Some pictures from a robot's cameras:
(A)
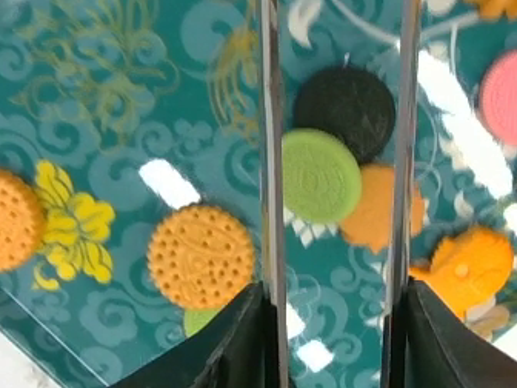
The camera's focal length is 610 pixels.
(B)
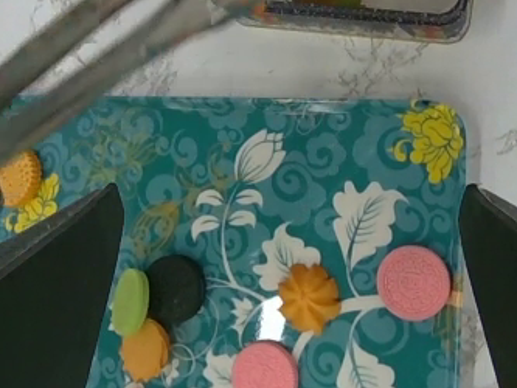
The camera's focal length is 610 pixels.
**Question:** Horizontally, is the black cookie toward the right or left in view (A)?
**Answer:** right

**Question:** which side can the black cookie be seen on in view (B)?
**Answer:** left

